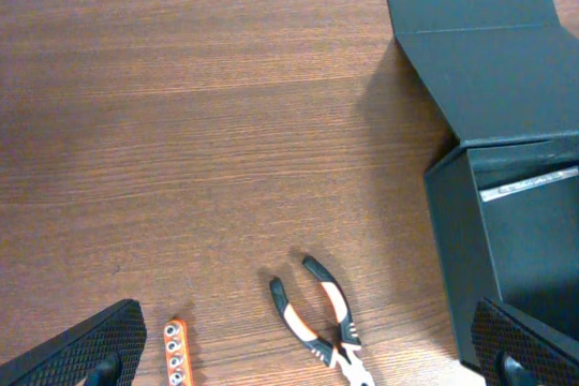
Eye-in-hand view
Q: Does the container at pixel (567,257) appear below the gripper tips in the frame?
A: no
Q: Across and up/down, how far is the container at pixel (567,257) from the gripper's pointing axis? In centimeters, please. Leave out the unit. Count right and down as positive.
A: (26, 14)
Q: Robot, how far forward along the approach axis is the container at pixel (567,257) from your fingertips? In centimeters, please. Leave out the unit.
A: 21
